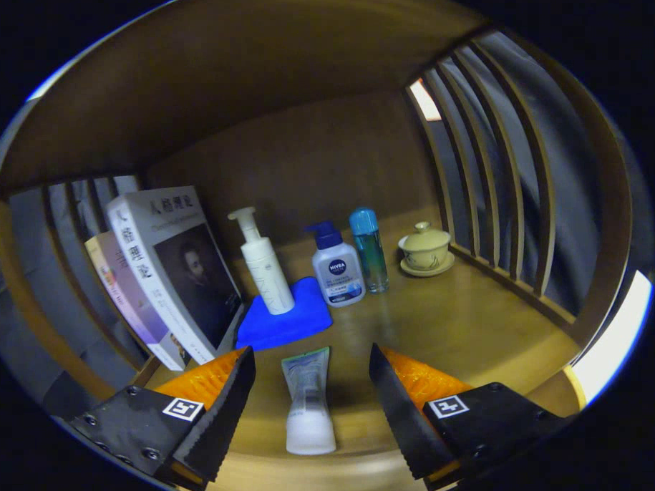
The physical width of the shorter pump bottle at [336, 265] comes out to 0.062m.
Of the tube at [301, 382] and the white pump bottle at [257, 250], the one farther from the camera is the white pump bottle.
